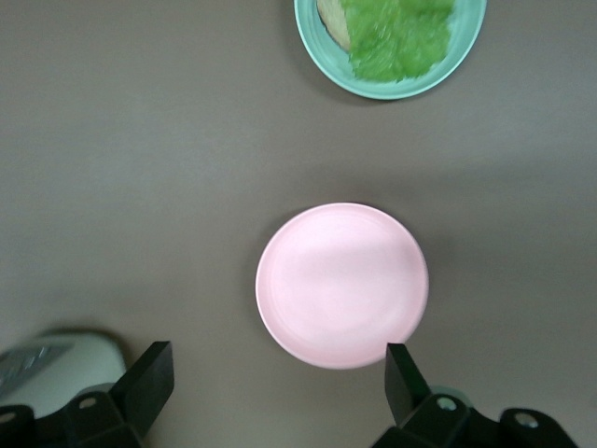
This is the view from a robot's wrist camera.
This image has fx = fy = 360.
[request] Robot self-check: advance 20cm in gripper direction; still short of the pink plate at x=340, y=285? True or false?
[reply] true
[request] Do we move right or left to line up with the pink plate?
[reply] right
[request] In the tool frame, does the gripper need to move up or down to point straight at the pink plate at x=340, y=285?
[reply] down
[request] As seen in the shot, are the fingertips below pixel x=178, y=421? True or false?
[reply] false
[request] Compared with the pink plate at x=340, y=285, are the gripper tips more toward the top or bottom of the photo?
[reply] bottom
